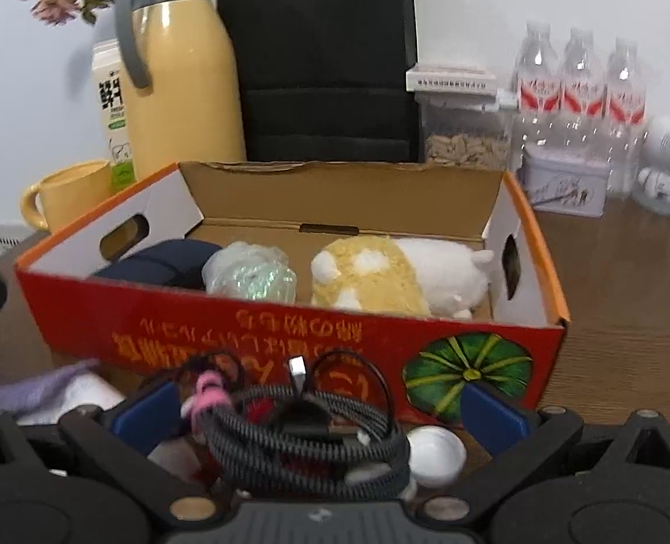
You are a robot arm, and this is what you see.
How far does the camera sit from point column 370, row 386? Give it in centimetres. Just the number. 19.9
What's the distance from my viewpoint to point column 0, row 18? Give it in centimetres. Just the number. 66.9
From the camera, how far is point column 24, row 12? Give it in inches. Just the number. 25.6
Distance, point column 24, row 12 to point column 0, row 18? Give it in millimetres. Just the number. 116
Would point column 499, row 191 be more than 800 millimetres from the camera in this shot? Nope
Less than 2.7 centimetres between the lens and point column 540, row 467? Nope
